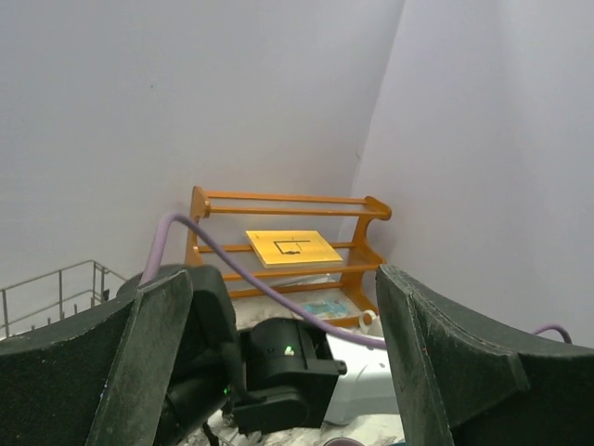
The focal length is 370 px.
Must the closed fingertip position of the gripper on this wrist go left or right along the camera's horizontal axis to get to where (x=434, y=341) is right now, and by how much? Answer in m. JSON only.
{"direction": "right", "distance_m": 0.040}

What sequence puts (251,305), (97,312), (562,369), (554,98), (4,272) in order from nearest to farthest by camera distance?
(562,369) → (97,312) → (4,272) → (554,98) → (251,305)

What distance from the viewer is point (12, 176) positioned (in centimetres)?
59.2

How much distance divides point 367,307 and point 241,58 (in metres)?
0.70

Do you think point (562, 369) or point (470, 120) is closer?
point (562, 369)

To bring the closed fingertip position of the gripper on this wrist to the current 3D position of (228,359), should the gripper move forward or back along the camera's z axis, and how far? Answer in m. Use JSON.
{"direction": "forward", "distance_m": 0.105}

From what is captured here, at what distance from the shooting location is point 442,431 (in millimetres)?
84

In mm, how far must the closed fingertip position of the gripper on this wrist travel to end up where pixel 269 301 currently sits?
850

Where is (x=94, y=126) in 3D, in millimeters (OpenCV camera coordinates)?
(-364, -178, 636)

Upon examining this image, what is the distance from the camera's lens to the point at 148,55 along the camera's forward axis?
25.26 inches

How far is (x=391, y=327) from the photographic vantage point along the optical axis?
129 millimetres

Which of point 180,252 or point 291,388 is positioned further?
point 180,252

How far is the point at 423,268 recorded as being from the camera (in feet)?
3.19

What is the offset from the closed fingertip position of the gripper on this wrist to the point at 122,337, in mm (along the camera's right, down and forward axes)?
(-38, 10, -57)

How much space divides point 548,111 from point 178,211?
30.85 inches

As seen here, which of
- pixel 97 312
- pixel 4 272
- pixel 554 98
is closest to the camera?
pixel 97 312

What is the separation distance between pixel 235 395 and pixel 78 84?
58.9 cm

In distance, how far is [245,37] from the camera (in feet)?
2.41

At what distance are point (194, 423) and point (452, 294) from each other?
797 millimetres

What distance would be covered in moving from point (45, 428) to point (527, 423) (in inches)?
3.30

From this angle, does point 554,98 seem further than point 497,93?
No

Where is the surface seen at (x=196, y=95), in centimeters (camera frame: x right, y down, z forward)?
(-20.8, -26.4, 72.3)

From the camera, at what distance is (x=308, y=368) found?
0.881ft

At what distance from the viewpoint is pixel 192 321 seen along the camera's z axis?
24.5 cm

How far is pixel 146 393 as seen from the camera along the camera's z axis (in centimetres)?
10.6

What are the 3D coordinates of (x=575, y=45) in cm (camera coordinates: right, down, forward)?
(50.3, -33.2, 65.8)

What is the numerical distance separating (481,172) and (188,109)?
65.1 cm
